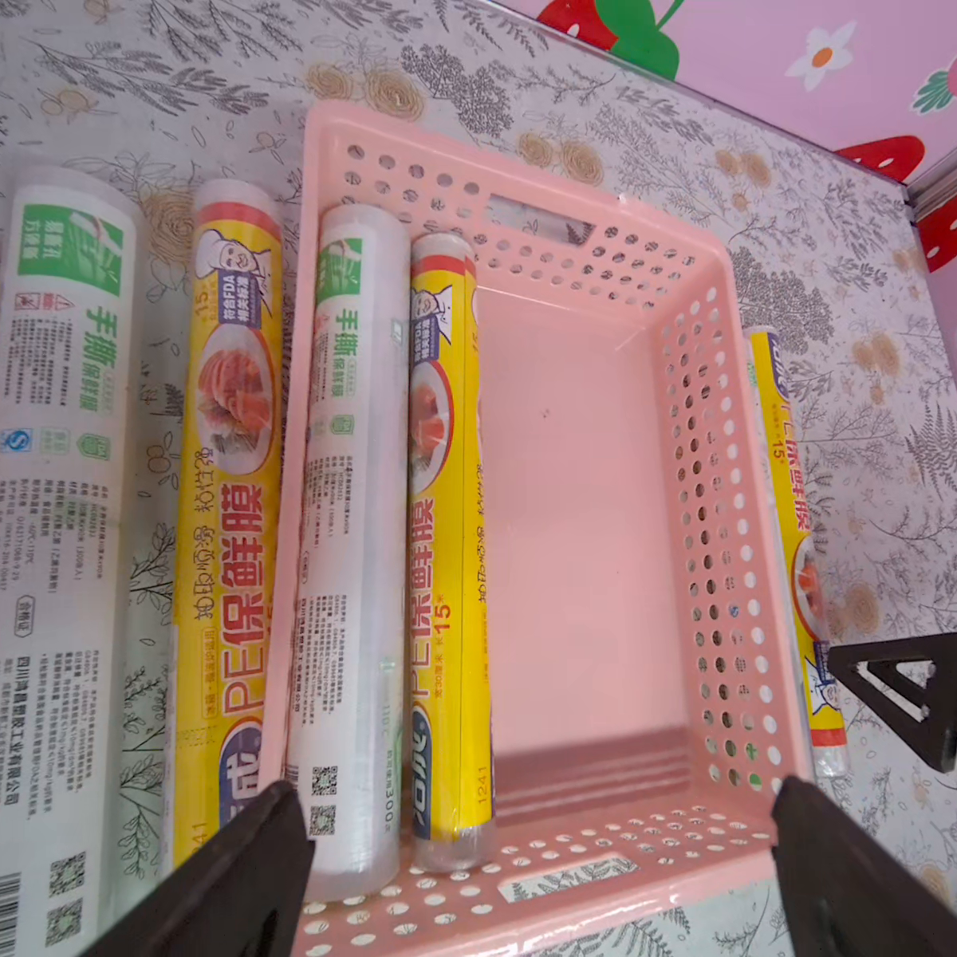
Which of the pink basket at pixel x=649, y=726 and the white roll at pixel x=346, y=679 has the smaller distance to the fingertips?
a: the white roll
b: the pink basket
a: the white roll
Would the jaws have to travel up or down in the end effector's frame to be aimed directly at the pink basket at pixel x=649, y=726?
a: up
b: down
b: down
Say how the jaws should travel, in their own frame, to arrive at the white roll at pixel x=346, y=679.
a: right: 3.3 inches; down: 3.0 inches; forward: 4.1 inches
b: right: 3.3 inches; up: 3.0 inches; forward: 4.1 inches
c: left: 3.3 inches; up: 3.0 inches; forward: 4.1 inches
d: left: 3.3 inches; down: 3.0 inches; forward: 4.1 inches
d: left: 3.3 inches; down: 3.0 inches; forward: 4.1 inches
